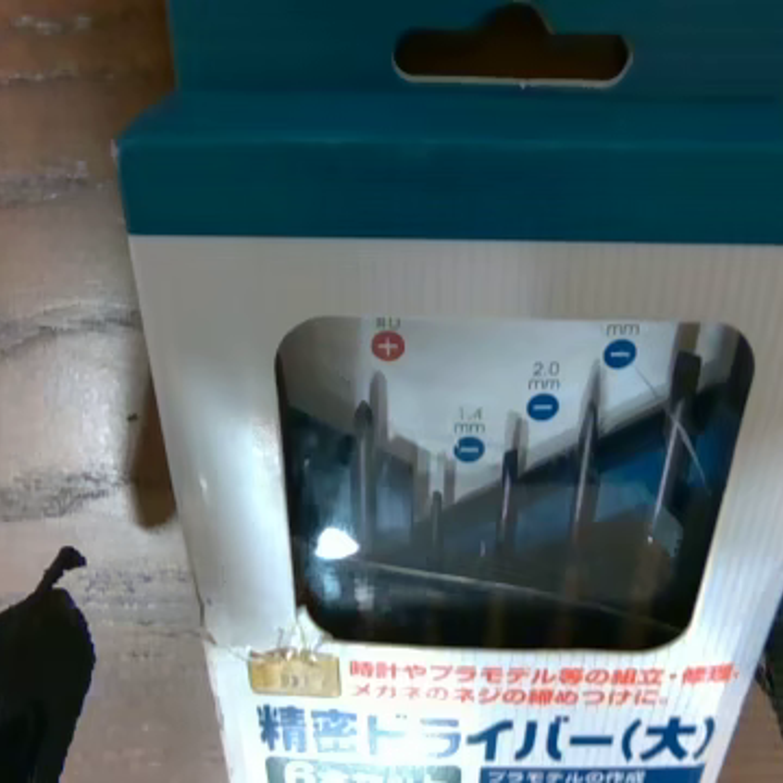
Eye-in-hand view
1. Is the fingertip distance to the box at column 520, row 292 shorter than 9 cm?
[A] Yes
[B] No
A
